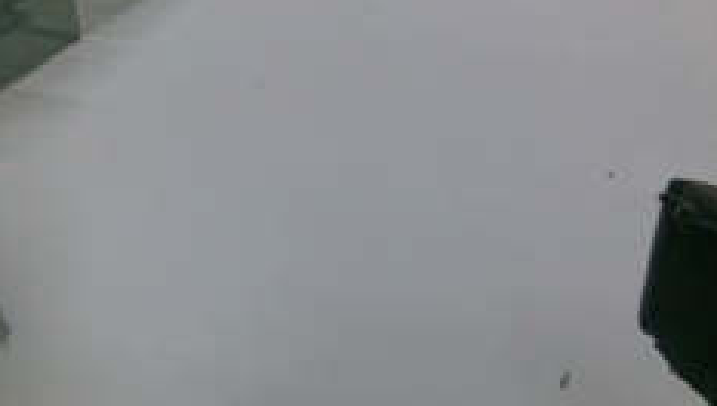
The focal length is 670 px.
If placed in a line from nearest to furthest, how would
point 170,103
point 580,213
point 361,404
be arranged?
point 361,404 → point 580,213 → point 170,103

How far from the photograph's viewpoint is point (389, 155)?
225mm

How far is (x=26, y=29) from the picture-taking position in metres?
0.257

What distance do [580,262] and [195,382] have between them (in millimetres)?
106

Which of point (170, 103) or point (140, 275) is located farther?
point (170, 103)

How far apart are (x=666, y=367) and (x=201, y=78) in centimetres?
18.6

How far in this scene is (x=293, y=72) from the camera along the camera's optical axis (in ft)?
0.876

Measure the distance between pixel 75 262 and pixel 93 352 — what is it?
1.35 inches

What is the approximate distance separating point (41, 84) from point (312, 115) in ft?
0.385

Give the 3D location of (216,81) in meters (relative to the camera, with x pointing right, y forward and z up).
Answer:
(-0.057, 0.261, 0.049)

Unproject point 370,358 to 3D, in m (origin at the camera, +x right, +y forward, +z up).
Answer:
(0.002, 0.165, -0.037)

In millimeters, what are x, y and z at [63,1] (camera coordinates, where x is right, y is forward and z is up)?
(-129, 273, 89)

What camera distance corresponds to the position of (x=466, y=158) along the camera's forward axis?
8.83 inches

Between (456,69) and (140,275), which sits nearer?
(140,275)

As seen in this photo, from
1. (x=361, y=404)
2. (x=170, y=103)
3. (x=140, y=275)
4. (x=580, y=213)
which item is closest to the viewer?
(x=361, y=404)

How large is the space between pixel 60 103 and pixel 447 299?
0.170 metres

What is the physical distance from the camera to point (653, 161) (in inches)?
8.88

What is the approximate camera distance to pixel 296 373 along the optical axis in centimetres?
16.1

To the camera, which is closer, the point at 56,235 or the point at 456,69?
the point at 56,235

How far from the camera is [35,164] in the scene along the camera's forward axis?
0.219m

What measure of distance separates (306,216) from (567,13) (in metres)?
0.169

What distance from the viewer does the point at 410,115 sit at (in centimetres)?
24.3

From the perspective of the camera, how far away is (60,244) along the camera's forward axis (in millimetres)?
190
